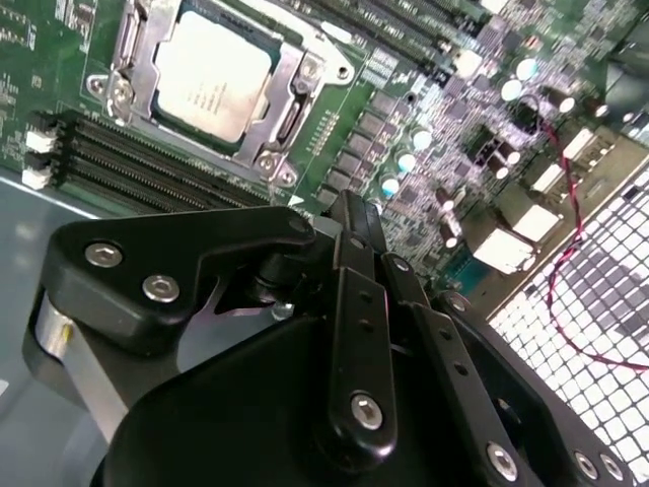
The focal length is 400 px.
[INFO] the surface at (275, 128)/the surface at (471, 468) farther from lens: the surface at (275, 128)
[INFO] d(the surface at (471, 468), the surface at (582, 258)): 0.133 m
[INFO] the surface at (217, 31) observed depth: 0.160 m
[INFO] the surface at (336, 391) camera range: 0.065 m
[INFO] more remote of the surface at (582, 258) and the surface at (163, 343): the surface at (582, 258)
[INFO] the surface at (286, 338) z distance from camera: 0.082 m
